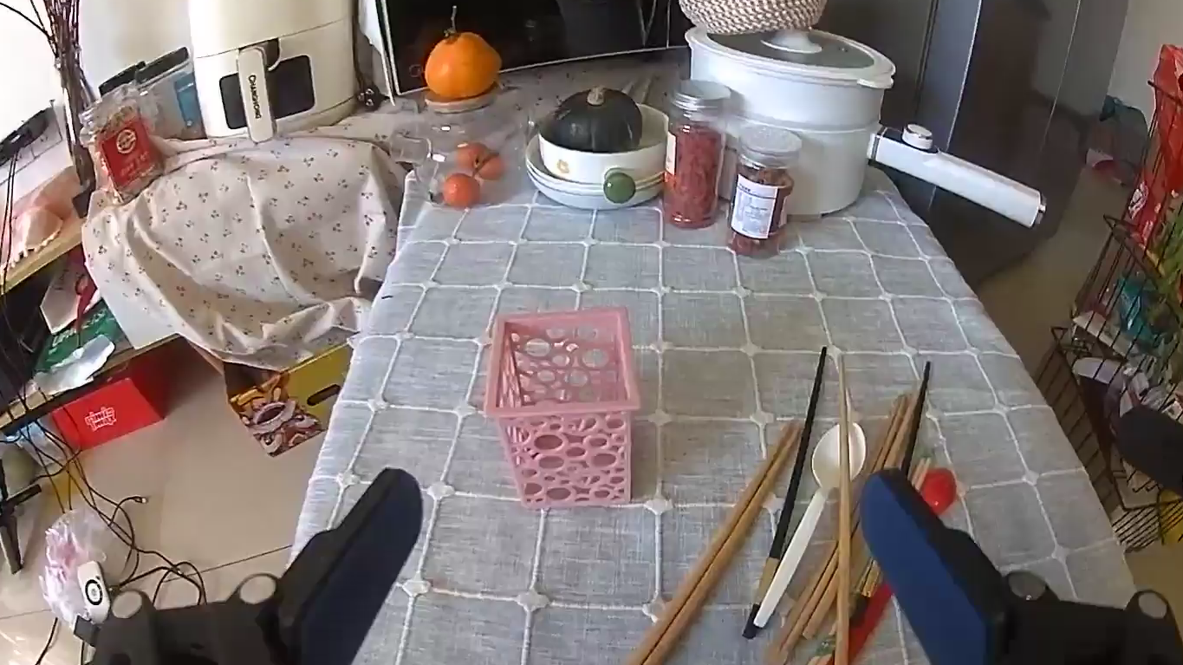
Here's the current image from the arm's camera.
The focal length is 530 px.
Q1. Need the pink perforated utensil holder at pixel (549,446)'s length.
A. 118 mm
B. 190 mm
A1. A. 118 mm

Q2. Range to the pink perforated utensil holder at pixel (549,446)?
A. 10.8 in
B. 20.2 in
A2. A. 10.8 in

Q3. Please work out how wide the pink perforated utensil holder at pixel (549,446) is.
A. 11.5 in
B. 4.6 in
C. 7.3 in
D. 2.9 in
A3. D. 2.9 in

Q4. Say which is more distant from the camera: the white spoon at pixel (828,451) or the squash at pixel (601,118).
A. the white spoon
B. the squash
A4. B. the squash

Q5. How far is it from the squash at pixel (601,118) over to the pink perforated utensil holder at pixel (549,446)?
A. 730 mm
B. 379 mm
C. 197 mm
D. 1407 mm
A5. B. 379 mm

